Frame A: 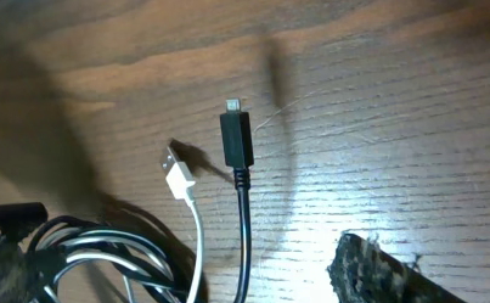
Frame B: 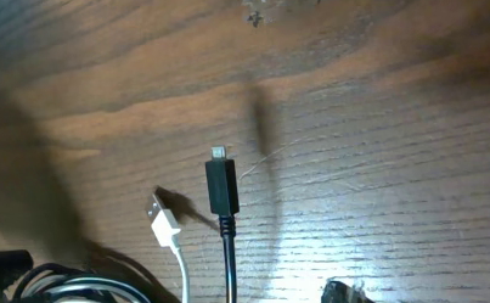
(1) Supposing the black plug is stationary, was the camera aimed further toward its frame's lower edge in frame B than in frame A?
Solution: no
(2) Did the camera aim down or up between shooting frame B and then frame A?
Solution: down
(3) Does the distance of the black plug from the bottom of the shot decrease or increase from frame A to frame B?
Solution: decrease
